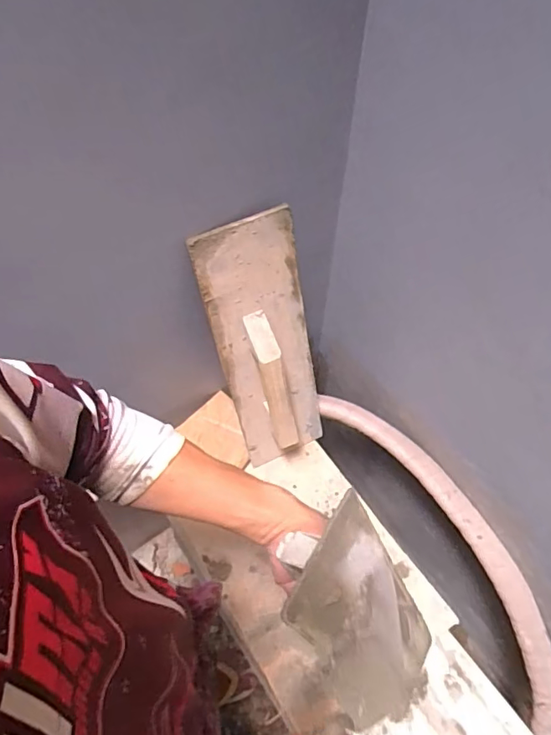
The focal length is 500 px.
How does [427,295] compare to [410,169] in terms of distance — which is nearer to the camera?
[410,169]

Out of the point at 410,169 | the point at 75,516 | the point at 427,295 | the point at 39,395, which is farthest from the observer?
the point at 427,295

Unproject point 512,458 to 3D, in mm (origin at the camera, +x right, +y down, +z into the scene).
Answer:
(378, 143, 818)

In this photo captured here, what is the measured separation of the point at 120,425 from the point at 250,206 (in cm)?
34.6

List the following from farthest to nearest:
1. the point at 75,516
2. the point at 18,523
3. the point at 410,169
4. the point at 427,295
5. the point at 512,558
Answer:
the point at 512,558
the point at 427,295
the point at 410,169
the point at 75,516
the point at 18,523

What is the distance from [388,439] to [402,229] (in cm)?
40.8

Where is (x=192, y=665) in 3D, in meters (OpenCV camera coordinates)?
(-0.069, 0.245, 0.427)

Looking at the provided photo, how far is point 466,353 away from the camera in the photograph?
805 mm

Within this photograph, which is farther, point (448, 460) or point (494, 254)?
point (448, 460)

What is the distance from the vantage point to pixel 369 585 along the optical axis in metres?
0.466

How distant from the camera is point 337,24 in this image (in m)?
0.503

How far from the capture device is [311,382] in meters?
0.886

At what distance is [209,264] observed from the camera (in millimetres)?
654

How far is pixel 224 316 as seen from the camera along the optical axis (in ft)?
2.365

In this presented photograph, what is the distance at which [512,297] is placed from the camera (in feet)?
2.287

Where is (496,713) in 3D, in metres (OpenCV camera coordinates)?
(0.333, 0.521, 0.801)

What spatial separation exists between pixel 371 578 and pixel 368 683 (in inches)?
3.30

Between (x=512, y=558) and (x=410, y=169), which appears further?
(x=512, y=558)

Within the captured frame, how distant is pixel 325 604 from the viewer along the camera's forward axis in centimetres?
42.5

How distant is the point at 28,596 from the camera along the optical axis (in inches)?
9.64

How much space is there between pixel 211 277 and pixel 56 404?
1.097 feet

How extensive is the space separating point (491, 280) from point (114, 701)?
0.645 metres

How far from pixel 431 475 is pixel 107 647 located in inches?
29.13
